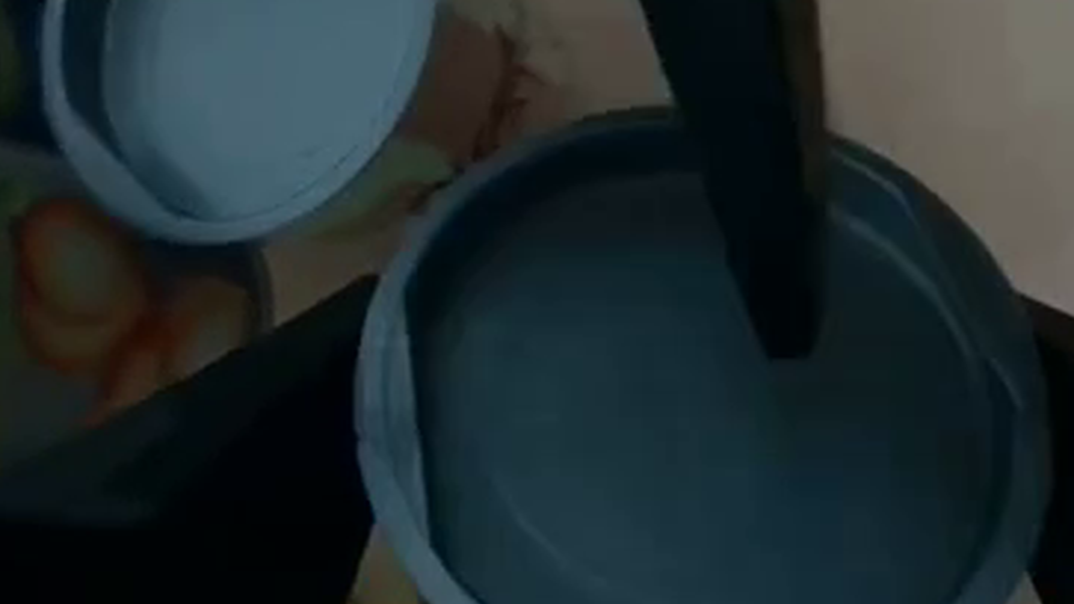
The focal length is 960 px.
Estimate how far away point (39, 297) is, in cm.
13.7
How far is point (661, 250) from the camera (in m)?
0.100
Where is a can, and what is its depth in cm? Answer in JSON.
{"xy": [687, 513], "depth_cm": 8.9}
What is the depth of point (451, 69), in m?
0.145
